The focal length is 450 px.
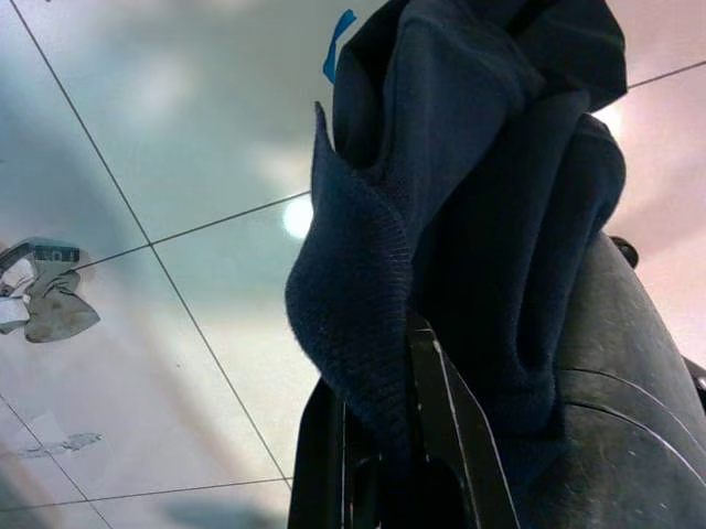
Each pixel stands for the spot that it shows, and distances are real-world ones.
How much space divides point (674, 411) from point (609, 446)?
0.100 feet

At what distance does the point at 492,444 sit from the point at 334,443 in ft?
0.080

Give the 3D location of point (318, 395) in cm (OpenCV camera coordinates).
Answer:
(-0.6, 2.1, 7.3)

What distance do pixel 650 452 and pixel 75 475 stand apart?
135.1 centimetres

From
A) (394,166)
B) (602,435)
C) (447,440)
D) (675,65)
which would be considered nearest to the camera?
(447,440)

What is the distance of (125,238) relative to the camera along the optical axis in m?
0.794

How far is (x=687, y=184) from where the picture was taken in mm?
611

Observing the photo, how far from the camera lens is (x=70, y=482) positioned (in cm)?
112.9

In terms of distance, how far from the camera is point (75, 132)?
71.8cm

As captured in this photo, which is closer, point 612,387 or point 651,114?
point 612,387

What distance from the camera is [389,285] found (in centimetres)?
7.6

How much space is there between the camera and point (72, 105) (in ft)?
2.299

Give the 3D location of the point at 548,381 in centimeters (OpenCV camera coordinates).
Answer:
(5.1, 3.1, 11.5)

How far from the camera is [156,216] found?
76.4 centimetres

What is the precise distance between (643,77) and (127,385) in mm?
1065

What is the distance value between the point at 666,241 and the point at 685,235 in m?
0.025

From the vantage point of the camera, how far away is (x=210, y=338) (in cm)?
86.1

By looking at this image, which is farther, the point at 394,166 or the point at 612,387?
the point at 612,387

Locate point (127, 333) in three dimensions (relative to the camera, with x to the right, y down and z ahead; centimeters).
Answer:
(-45.2, 13.8, 88.2)

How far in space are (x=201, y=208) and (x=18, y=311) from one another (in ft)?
1.425

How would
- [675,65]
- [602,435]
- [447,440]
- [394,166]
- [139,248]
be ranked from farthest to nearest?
1. [139,248]
2. [675,65]
3. [602,435]
4. [394,166]
5. [447,440]

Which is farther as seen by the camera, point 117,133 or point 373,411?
point 117,133

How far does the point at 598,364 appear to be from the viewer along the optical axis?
15.2cm
